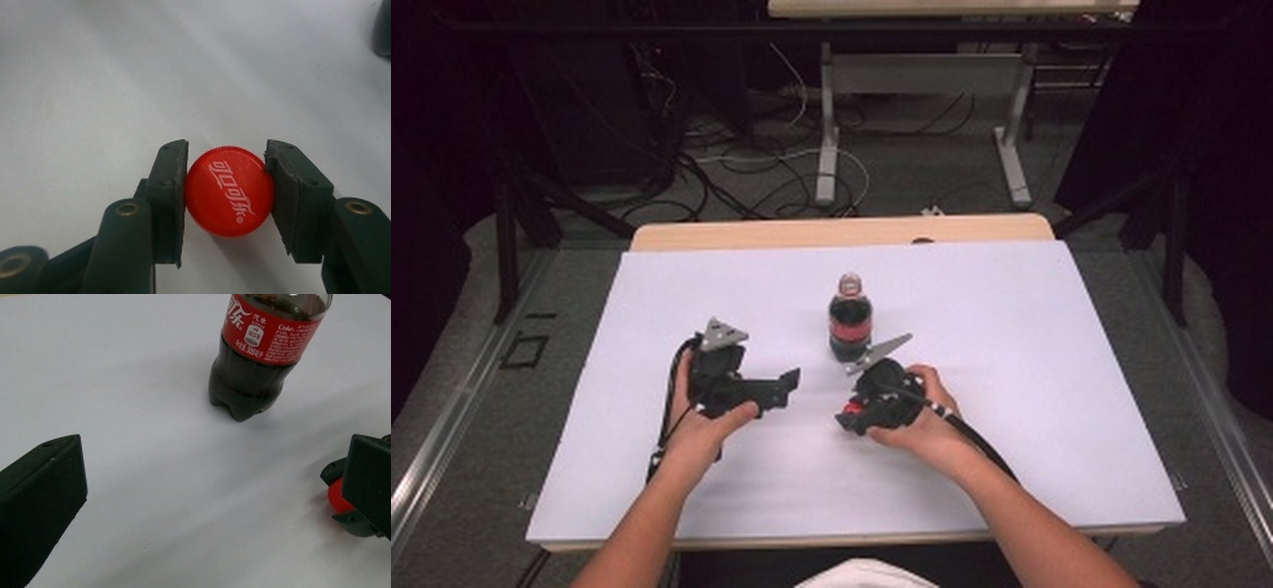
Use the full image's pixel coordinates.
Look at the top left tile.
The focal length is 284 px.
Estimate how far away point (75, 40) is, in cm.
15.5
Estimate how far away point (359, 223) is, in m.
0.06
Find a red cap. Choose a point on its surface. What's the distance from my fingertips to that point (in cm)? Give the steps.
Where the fingertips would meet: at (224, 163), depth ≈ 11.2 cm
Red cap: at (229, 190), depth ≈ 8.5 cm
Ahead = object depth - fingertip depth = 8.5 - 11.2 = -2.7 cm
Right of the fingertips ≈ -0.1 cm
Down from the fingertips ≈ 0.7 cm
Distance = sqrt(ahead^2 + right^2 + down^2) = sqrt((-2.7)^2 + (-0.1)^2 + 0.7^2) = 2.8 cm
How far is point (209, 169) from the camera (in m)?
0.09
